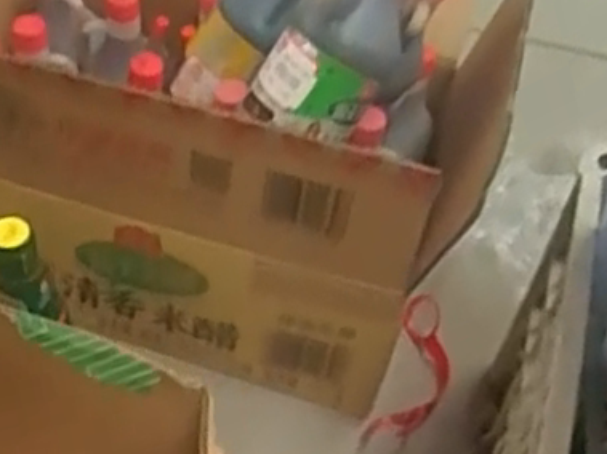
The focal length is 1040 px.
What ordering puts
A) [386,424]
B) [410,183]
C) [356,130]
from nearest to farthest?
[410,183] → [356,130] → [386,424]

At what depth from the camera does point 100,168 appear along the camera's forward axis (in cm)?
77.8

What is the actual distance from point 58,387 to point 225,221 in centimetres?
17.9

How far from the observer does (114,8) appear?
2.985ft

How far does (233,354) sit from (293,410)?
0.233ft

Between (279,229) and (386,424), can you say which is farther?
(386,424)

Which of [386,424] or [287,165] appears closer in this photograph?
[287,165]

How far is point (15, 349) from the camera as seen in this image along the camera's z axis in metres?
0.672

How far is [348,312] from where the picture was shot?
0.821 m

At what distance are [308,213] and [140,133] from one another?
0.434ft

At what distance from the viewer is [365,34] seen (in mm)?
757

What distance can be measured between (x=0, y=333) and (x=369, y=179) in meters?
0.264

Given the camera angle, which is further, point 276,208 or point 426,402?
point 426,402

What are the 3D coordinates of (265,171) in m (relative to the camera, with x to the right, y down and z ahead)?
(-0.027, -0.038, 0.720)

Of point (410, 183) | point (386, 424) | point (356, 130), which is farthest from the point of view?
point (386, 424)

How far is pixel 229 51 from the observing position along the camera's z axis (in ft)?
2.860

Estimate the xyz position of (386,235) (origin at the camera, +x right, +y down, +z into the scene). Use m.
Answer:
(0.057, 0.006, 0.749)

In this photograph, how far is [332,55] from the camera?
76.4 centimetres

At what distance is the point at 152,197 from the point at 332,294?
0.156 m

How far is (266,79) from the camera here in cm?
77.5

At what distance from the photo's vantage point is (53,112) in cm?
74.3

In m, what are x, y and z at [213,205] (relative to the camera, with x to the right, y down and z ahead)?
(-0.067, -0.016, 0.770)

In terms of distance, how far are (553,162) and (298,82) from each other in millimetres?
428
